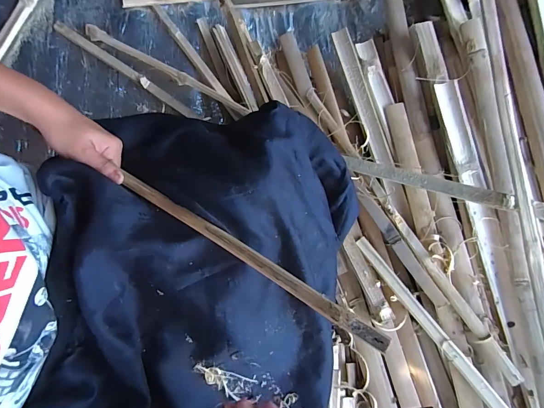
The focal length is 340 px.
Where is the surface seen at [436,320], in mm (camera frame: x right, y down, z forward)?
(227, 161, 461)

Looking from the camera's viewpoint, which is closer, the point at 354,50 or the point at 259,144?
the point at 259,144

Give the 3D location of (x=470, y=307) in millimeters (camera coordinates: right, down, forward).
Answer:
(266, 139, 449)

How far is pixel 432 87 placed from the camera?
529 millimetres

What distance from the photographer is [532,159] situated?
490mm

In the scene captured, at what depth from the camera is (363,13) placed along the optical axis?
0.714 metres

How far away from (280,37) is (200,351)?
59.0 cm

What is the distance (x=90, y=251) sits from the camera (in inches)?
13.32

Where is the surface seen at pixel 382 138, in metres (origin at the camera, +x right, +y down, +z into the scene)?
(0.180, -0.106, 0.553)

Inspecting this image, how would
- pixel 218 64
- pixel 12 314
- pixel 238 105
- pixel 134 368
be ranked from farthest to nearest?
pixel 218 64 → pixel 238 105 → pixel 134 368 → pixel 12 314

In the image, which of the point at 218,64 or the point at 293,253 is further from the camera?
the point at 218,64

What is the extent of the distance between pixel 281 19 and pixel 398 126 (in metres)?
0.357

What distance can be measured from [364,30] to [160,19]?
1.352 ft

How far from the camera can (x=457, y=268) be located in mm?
467

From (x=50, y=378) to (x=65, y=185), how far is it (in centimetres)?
20.3

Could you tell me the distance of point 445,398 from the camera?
453 mm

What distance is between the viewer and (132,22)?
663 mm

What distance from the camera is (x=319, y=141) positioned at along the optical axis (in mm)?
464

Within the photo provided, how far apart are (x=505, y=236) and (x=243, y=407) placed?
1.332ft

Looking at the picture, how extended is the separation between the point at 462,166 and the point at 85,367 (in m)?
0.556

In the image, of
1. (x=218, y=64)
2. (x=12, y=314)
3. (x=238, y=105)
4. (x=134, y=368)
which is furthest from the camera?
(x=218, y=64)

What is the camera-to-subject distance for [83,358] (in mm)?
367

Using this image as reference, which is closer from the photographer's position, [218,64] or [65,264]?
[65,264]
